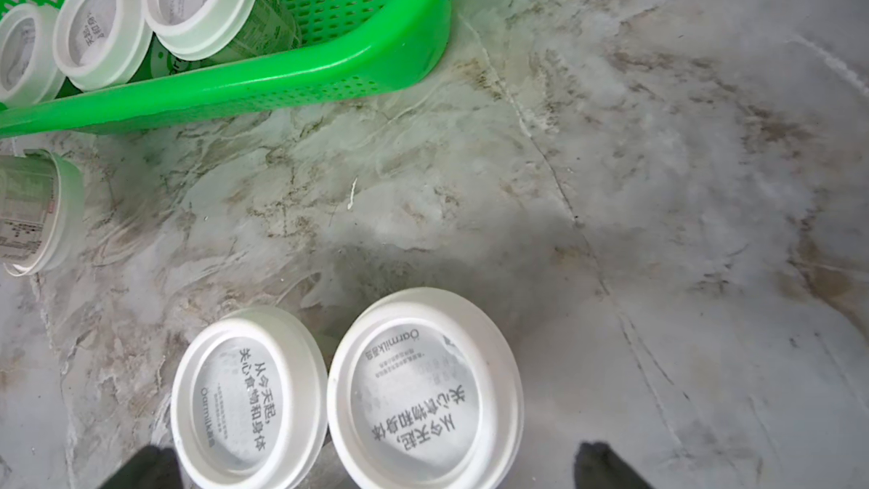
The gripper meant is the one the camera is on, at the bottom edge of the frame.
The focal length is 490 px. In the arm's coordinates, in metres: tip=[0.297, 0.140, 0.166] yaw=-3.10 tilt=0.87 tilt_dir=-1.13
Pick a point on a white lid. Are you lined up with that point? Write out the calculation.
White lid: at (422, 376)
Where the gripper would land if it went straight down: (476, 427)
Gap right in the image: about -0.020 m
Gap up in the image: about 0.014 m
Image right, in the arm's axes = (cos(yaw), sin(yaw)) = (cos(-3.10), sin(-3.10)) = (-0.999, -0.042)
Image up, in the arm's axes = (-sin(yaw), cos(yaw)) = (0.042, -0.999)
Move = gap right * image right + gap up * image up = -0.020 * (-0.999, -0.042) + 0.014 * (0.042, -0.999) = (0.021, -0.013) m
Goal = tip + move = (0.297, 0.140) + (0.021, -0.013) = (0.318, 0.127) m
Distance to move = sqrt(0.021^2 + (-0.013)^2) = 0.025 m
Lined up (within 0.02 m)? 0.025 >= 0.02, so no
